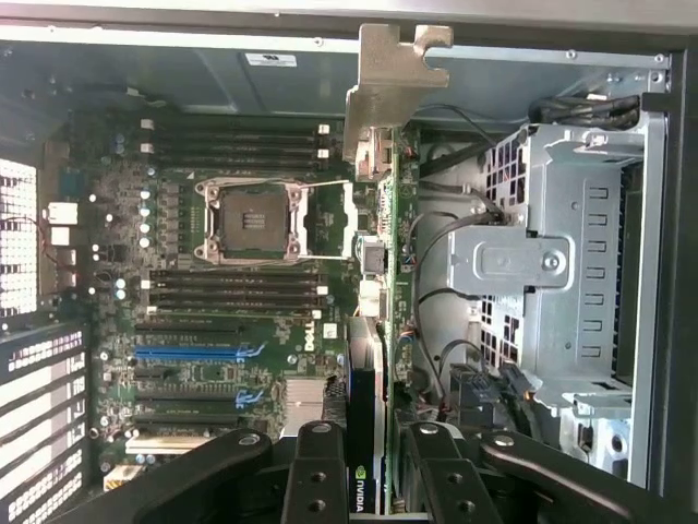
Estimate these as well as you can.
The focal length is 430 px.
### Could you tell me how far apart the perforated metal drive cage near (567, 263) and the surface at (111, 80) really are?
Options: 34.9 centimeters | 17.8 centimeters
34.9 centimeters

### How far is the surface at (61, 150) from where the picture was taken?
Options: 17.1 centimeters | 34.4 centimeters
34.4 centimeters

### Report the depth value at the perforated metal drive cage near (567, 263).
Options: 8.0 centimeters | 30.3 centimeters | 4.1 centimeters | 15.6 centimeters
30.3 centimeters

### So how far away from us is the surface at (111, 80) in this picture?
Options: 17.2 centimeters | 30.2 centimeters | 9.7 centimeters
30.2 centimeters

### How far off is the surface at (413, 164) from whoever took this picture?
Options: 37.7 centimeters | 20.8 centimeters
37.7 centimeters

### What depth does the camera see the surface at (28, 485) at?
Options: 9.4 centimeters | 5.3 centimeters | 16.9 centimeters | 30.3 centimeters
30.3 centimeters

